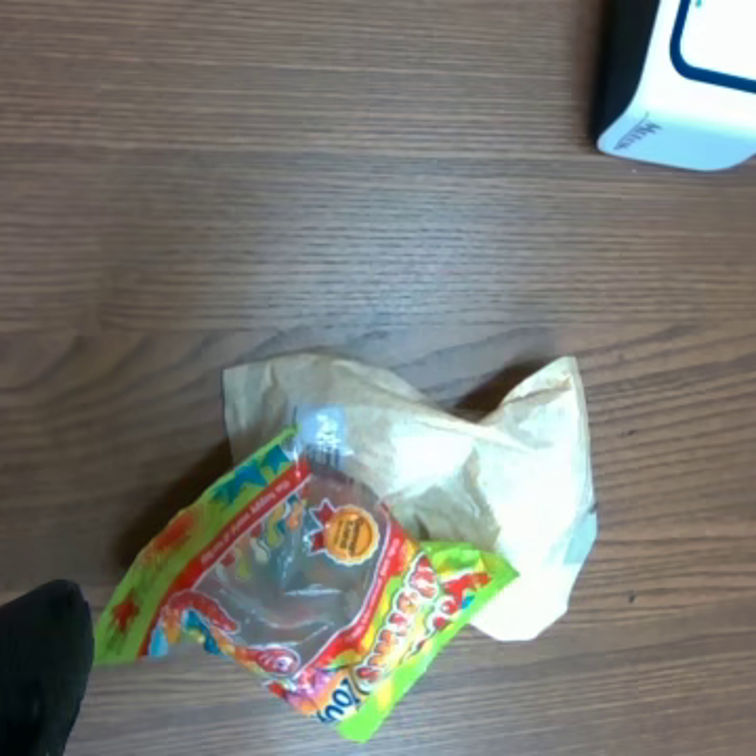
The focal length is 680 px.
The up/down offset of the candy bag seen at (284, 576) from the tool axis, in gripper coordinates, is 133 millimeters down.
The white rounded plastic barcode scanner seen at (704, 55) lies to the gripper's right.
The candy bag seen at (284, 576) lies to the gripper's left.
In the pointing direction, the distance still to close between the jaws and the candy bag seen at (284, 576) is 155 millimeters.
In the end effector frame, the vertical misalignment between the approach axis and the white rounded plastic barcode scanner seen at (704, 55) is 69 millimeters up.
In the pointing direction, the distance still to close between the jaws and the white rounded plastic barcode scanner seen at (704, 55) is 292 millimeters.
